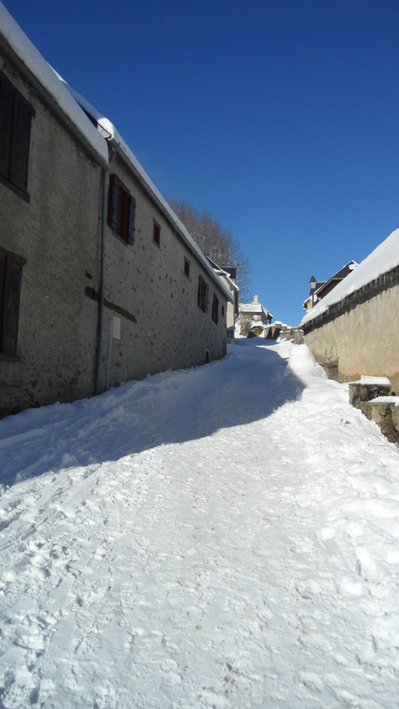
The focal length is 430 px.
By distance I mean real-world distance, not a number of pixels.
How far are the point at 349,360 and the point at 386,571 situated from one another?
22.6 feet

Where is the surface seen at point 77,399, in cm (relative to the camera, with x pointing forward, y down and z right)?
(778, 82, -222)

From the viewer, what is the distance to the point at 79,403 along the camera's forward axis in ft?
24.5

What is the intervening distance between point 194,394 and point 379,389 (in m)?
4.20

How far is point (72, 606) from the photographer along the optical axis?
8.41 ft

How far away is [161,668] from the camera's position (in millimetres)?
2143

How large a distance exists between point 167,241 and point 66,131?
5.44 meters

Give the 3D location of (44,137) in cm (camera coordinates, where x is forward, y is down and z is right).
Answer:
(677, -344, -244)

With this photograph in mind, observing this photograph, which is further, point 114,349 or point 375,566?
point 114,349

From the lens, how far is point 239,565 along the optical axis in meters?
3.08

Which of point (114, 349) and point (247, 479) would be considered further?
point (114, 349)

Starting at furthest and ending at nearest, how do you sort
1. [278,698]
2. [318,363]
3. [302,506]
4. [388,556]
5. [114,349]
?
[318,363] > [114,349] > [302,506] > [388,556] > [278,698]

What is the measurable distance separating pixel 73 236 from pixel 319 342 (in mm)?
7559

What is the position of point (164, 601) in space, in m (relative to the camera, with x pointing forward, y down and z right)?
(2.65, 1.53, -0.22)

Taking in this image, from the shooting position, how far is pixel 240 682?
2088 millimetres

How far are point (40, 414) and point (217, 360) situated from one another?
45.2 ft

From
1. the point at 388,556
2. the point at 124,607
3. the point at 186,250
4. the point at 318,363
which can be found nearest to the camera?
the point at 124,607

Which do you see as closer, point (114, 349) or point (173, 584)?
point (173, 584)

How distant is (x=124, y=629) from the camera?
2391 millimetres

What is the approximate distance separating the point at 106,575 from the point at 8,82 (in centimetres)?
634

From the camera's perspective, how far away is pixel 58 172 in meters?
7.16

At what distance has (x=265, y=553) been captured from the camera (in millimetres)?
3250

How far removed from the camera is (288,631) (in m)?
2.44
